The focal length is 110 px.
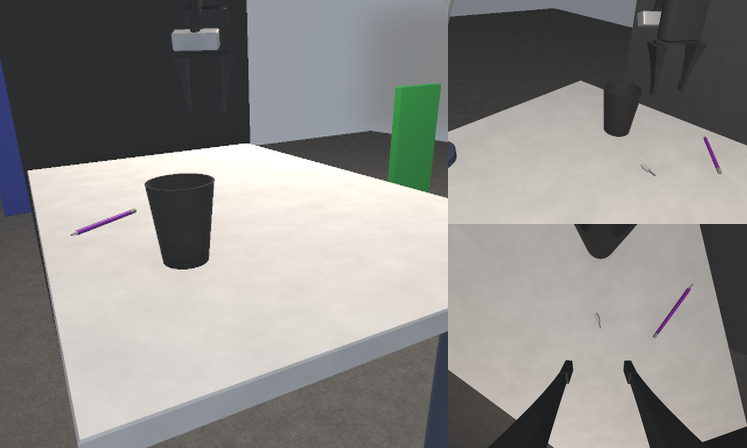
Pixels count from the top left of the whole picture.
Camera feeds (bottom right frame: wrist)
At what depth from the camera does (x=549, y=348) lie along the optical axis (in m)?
0.302

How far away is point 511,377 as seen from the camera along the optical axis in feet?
1.084

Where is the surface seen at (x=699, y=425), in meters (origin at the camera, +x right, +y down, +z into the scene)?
(0.400, 0.351, 0.431)

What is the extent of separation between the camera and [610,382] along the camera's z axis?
0.347 meters

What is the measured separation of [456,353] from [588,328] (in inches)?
14.35

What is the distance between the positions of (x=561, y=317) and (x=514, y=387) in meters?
0.272

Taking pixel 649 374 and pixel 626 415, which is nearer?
pixel 649 374

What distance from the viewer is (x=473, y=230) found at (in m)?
0.212

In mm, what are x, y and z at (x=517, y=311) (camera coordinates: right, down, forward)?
(-194, -58, 266)

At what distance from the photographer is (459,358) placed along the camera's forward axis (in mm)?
305

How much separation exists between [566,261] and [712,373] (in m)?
0.520

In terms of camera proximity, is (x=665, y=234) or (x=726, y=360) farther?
(x=726, y=360)

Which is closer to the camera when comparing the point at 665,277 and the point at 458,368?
the point at 665,277

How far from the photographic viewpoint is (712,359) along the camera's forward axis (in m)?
0.327

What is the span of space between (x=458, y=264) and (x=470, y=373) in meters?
0.285

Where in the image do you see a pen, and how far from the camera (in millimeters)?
(672, 311), 268 millimeters

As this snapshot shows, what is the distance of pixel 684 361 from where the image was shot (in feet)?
1.076

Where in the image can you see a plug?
(598, 319)

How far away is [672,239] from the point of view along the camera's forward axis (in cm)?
22.6
